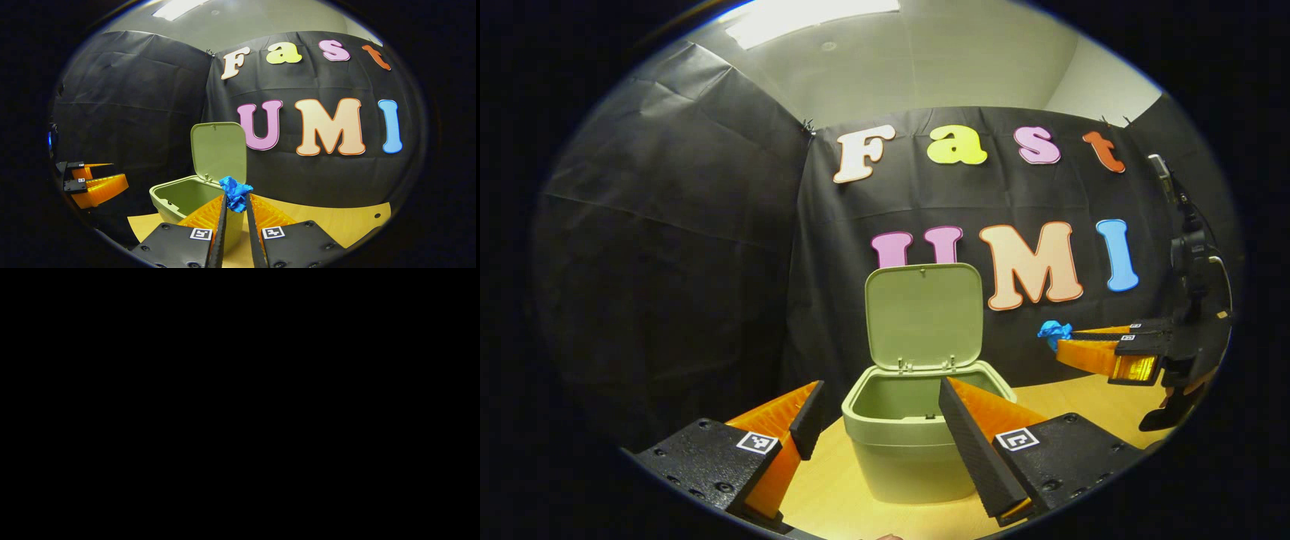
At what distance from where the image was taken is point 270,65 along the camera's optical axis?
67.7cm

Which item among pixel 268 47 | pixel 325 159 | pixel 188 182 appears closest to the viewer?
pixel 188 182

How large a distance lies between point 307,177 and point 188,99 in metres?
0.97

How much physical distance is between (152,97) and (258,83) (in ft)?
2.28

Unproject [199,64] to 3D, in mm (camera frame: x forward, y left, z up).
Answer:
(891, 336, 689)

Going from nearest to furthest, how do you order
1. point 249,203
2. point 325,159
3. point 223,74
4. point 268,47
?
1. point 249,203
2. point 325,159
3. point 268,47
4. point 223,74

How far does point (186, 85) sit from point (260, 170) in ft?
2.81

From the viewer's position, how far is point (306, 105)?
556 millimetres

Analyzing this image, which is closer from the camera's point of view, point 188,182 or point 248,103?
point 188,182

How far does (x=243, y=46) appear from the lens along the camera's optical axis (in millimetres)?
799

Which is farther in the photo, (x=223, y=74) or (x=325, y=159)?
(x=223, y=74)

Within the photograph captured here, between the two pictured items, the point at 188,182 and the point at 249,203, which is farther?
the point at 188,182

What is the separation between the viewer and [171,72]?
71.0 cm

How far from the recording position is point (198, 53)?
86.7 centimetres

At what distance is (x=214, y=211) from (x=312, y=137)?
1.948 feet

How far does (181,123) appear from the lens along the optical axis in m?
0.83

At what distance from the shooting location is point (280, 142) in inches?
25.04

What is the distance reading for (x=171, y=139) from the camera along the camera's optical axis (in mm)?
773

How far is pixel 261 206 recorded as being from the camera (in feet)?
0.34

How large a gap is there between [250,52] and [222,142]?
87.0 centimetres

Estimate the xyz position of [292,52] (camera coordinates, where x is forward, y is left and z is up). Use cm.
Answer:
(58.1, -35.1, 60.4)

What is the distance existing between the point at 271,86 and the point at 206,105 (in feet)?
1.86

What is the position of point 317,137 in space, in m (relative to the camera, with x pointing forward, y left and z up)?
(0.521, -0.389, -0.017)
